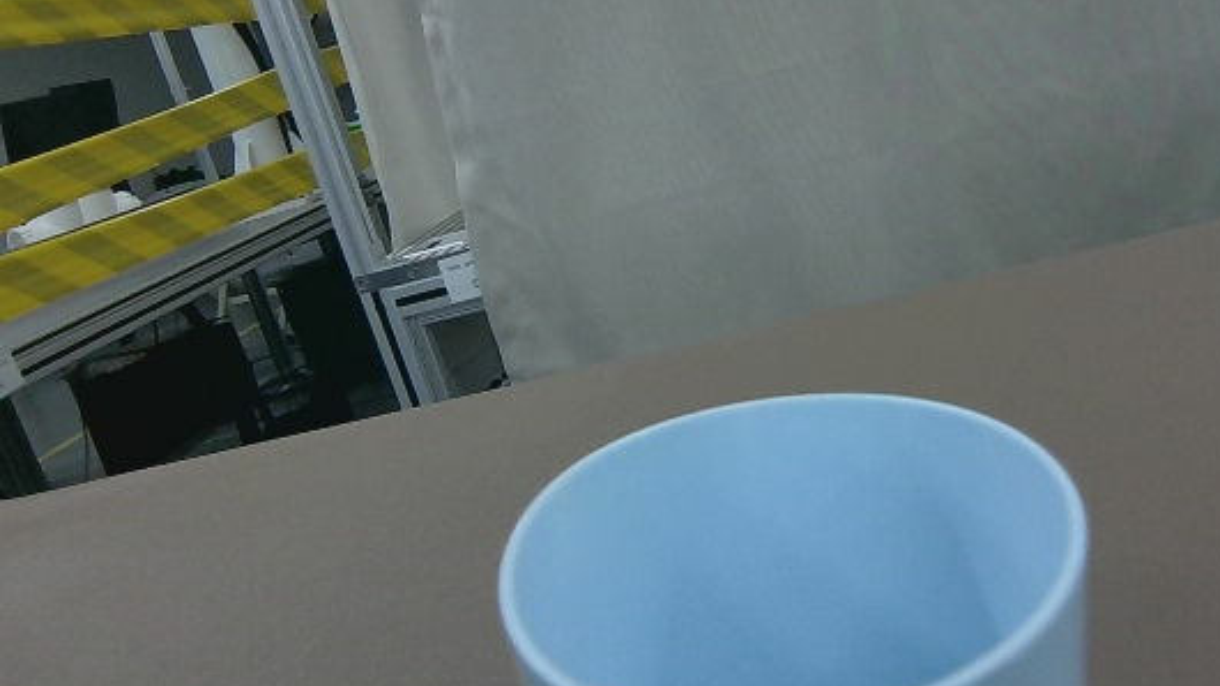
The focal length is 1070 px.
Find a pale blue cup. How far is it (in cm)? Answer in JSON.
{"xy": [836, 572], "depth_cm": 18.7}
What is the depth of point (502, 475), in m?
0.424
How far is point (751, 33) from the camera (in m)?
1.048
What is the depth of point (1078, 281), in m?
0.449
